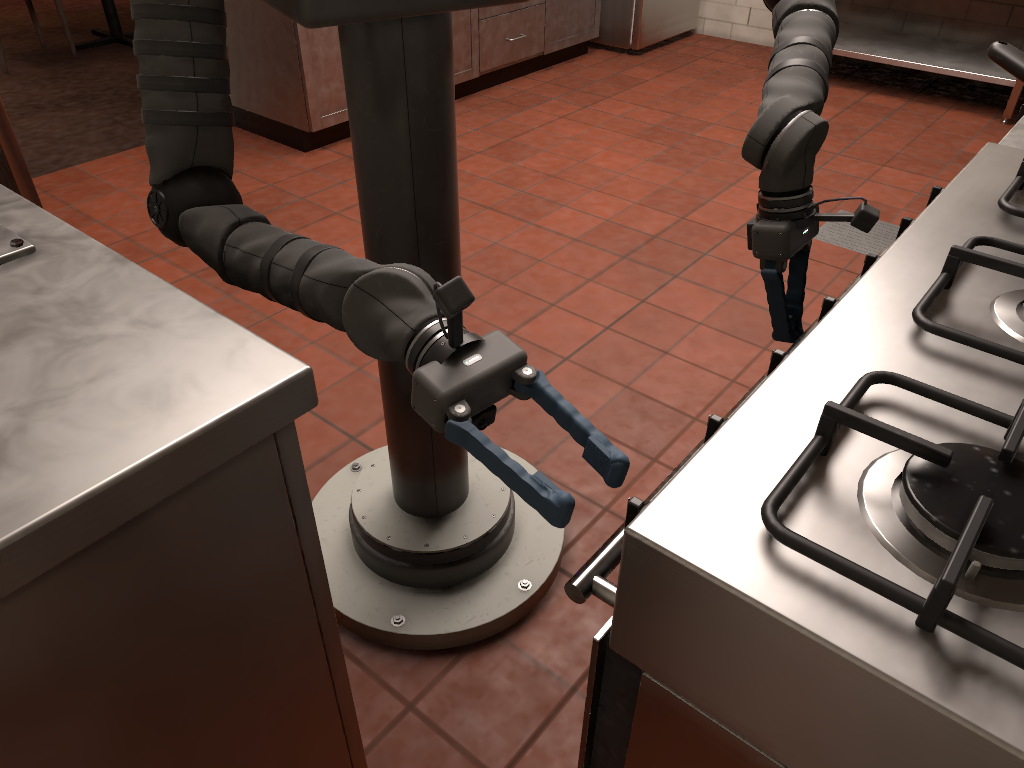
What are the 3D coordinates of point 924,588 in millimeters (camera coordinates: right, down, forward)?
(242, 120, 456)

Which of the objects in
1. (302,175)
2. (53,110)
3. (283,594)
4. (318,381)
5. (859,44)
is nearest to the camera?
(283,594)

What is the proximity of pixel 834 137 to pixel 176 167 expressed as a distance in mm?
3389

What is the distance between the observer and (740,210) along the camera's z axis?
2.922m

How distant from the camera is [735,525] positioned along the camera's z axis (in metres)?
0.494

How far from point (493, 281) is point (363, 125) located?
1445mm

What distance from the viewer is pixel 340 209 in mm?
2901

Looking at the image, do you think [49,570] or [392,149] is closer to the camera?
[49,570]

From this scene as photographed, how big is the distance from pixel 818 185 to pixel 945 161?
683mm

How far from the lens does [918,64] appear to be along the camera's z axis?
381.7 centimetres

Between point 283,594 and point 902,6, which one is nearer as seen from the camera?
point 283,594

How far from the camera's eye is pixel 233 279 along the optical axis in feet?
2.720

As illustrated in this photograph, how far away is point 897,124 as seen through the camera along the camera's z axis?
12.129ft

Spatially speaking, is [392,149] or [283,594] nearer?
[283,594]

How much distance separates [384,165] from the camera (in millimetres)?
1067

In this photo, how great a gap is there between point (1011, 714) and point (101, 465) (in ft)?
1.775

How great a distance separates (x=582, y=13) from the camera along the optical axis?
436.2 centimetres

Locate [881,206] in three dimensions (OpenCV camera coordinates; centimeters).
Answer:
(140.7, -67.6, 296.0)

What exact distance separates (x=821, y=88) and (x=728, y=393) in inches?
46.43

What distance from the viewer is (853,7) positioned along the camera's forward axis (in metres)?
4.419

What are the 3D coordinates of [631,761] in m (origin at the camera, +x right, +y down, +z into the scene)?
(0.096, 0.304, 0.626)

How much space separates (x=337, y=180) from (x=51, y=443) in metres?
2.762

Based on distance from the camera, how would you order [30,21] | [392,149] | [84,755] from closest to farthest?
[84,755] < [392,149] < [30,21]
